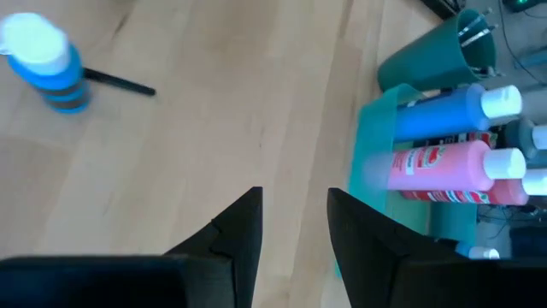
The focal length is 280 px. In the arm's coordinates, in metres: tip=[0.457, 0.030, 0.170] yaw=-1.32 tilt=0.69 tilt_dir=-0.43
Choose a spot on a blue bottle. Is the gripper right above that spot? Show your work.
Blue bottle: at (47, 64)
Going straight down, the gripper lands at: (196, 197)
Error right in the image ≈ -0.103 m
Error up in the image ≈ 0.072 m
Image right, in the arm's axes = (cos(yaw), sin(yaw)) = (cos(-1.32), sin(-1.32)) = (0.248, -0.969)
Image up, in the arm's axes = (-sin(yaw), cos(yaw)) = (0.969, 0.248)
Move = error right * image right + error up * image up = -0.103 * (0.248, -0.969) + 0.072 * (0.969, 0.248) = (0.044, 0.118) m
New position = tip + move = (0.457, 0.030) + (0.044, 0.118) = (0.501, 0.148) m
Length of the move = sqrt(0.044^2 + 0.118^2) = 0.126 m
Lined up (within 0.02 m)? 0.126 >= 0.02, so no
